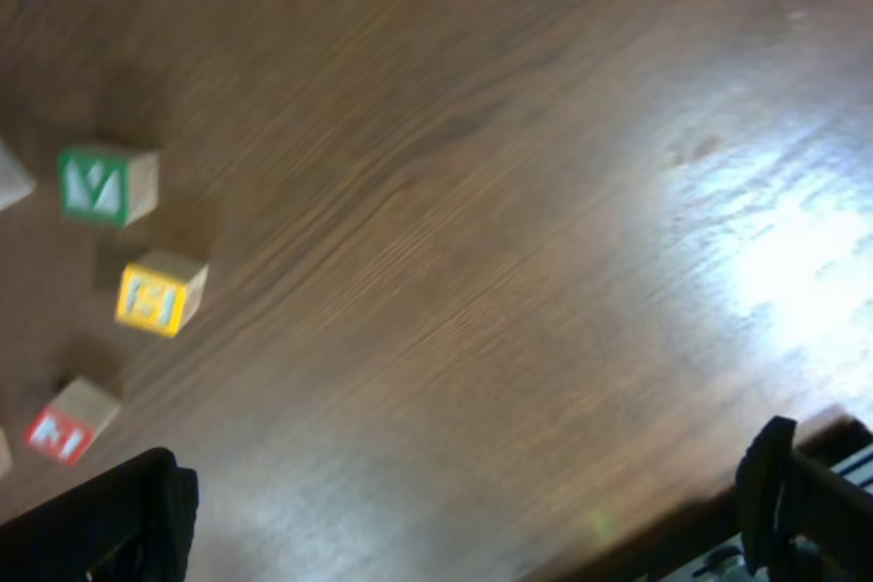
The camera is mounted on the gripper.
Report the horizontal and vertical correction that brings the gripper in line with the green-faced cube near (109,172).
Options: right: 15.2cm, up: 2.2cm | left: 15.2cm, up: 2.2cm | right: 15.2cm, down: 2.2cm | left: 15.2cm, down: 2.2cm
left: 15.2cm, up: 2.2cm
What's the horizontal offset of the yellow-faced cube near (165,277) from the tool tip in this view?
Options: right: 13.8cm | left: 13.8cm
left: 13.8cm
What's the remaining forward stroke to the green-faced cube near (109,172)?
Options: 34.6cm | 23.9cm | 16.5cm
16.5cm
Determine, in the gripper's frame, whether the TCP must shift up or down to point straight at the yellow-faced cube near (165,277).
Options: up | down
down
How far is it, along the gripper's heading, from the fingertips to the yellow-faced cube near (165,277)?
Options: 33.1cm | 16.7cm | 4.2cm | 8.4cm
16.7cm
